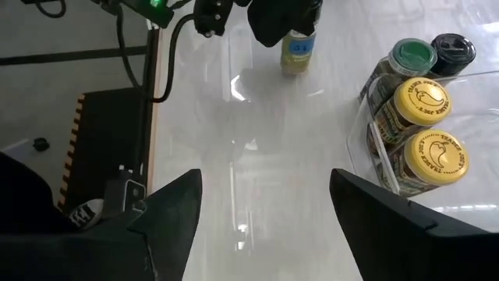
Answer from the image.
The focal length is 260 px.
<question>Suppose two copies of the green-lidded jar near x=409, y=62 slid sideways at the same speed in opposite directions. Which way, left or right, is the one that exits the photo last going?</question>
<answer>left</answer>
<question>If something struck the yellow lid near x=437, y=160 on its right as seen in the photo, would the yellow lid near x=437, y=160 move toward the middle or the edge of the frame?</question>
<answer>the middle</answer>
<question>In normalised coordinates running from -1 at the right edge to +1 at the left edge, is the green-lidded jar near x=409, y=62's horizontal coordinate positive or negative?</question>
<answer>negative</answer>
